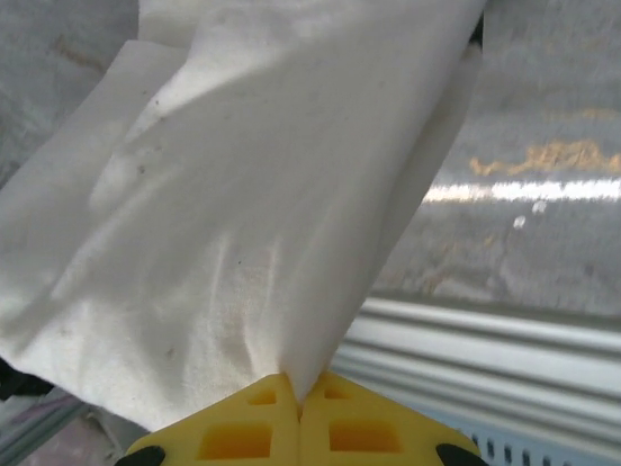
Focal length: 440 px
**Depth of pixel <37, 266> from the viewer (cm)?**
Roughly 18.3 cm.

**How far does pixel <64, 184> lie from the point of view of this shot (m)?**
Roughly 0.202 m.

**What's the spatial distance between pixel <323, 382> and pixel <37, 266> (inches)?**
Roughly 6.1 in.

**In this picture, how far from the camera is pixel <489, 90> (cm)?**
Roughly 20.4 cm.

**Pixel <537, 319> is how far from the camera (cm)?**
Roughly 24.3 cm.

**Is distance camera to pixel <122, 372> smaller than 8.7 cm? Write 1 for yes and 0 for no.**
0

